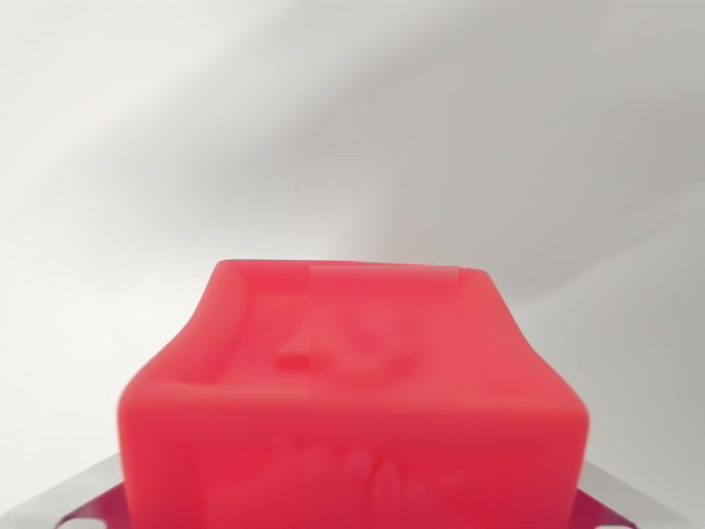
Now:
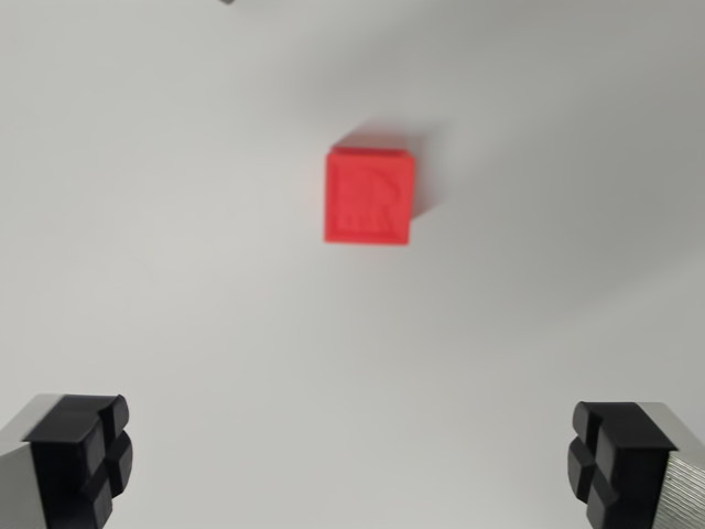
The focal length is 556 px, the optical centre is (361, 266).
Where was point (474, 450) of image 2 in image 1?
out of view
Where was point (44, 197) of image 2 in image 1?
out of view
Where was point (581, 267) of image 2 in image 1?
out of view
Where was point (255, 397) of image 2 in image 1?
out of view
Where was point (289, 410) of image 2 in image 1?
out of view
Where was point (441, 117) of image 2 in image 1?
[521, 137]
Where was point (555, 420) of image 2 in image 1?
out of view
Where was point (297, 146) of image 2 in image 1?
[195, 202]
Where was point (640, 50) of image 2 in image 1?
out of view
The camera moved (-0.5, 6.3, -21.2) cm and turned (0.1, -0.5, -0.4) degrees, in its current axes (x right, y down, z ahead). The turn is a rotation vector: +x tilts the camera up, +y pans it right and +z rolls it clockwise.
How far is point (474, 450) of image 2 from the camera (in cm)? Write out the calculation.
Match in image 1: out of view, so can't triangulate
Estimated depth ≈ 45.2 cm
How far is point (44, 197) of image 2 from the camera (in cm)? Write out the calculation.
Match in image 1: out of view, so can't triangulate
Estimated depth ≈ 39.4 cm
